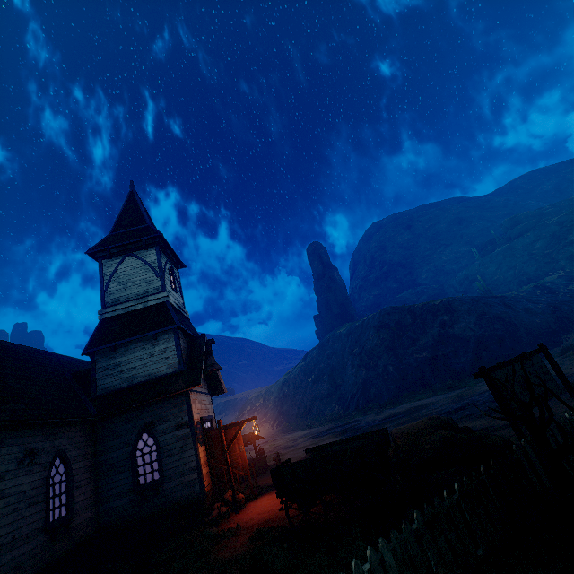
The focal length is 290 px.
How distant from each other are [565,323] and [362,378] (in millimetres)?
22427

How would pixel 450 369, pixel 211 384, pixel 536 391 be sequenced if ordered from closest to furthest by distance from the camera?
pixel 536 391
pixel 211 384
pixel 450 369

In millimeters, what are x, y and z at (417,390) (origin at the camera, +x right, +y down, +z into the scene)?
(14067, 11167, 30938)

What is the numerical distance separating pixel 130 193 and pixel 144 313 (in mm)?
9700

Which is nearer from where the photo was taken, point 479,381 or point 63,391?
point 63,391

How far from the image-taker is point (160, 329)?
44.1 feet

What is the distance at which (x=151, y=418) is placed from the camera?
12.2 m

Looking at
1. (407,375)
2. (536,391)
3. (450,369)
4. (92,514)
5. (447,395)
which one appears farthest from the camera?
(407,375)

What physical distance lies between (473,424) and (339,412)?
29.0 meters

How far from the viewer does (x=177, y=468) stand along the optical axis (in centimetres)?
1146

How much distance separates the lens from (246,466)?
41.3 ft

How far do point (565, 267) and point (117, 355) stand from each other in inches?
2516

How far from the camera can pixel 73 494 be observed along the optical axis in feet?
32.7

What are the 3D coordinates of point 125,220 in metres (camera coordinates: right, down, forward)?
(-9.90, -4.09, 17.55)

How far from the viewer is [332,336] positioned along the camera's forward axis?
57812 millimetres

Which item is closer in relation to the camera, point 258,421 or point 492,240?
point 258,421

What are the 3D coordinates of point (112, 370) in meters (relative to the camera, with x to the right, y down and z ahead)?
(-7.91, 3.80, 13.01)

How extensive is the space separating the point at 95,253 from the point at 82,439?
928cm

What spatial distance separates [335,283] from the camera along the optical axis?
76.0 metres

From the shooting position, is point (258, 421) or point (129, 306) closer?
point (129, 306)

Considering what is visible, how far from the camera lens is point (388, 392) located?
3341 cm

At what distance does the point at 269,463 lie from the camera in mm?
19844

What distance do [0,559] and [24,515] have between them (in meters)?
1.01
